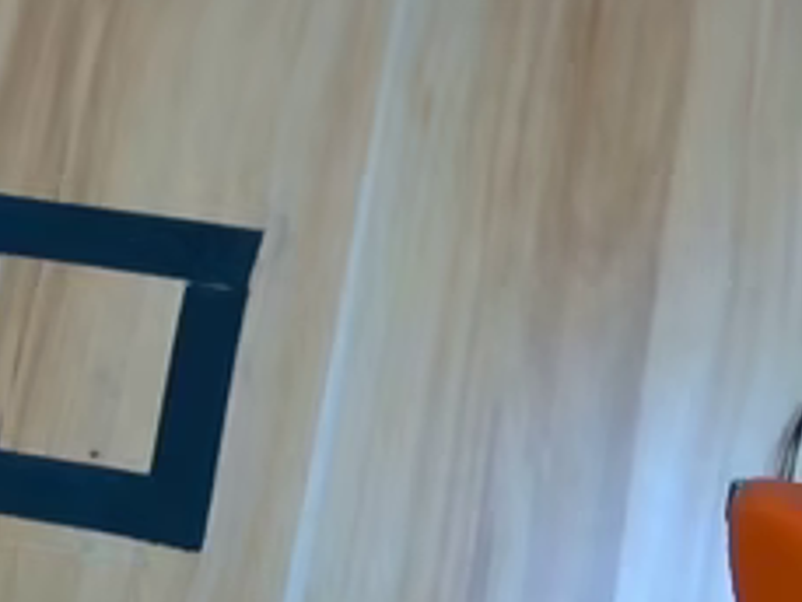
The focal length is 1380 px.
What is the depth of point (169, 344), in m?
0.422
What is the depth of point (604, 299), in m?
0.407
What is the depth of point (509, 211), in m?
0.417
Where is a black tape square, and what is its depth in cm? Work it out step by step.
Pixel: (159, 505)
Opposite edges: (40, 520), (99, 211)
Span in the image = √((99 − 40)² + (520 − 211)²) = 315 px
Actual span ≈ 10.0 cm
Depth = focal length × actual span ÷ span in the image = 1380 × 10.0 ÷ 315 = 43.8 cm
